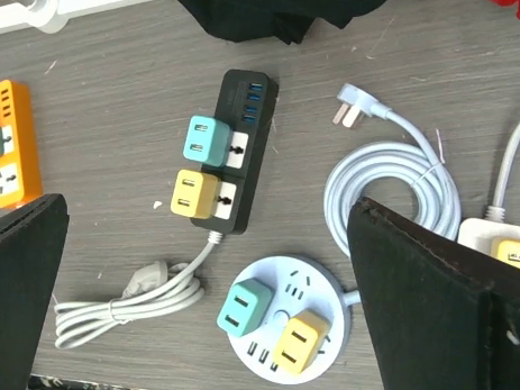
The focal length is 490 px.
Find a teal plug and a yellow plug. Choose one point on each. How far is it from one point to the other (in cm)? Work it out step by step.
Teal plug: pixel (249, 295), depth ≈ 39.1 cm
Yellow plug: pixel (307, 328), depth ≈ 36.9 cm
Gap across the image ≈ 4.6 cm
Depth gap = 39.1 - 36.9 = 2.2 cm
Distance = √(gap across the image² + depth gap²) = √(4.6² + 2.2²) = 5.1 cm
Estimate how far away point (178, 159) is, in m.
0.524
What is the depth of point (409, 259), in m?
0.102
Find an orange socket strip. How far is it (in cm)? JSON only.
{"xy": [15, 168], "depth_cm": 58.0}
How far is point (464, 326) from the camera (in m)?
0.080
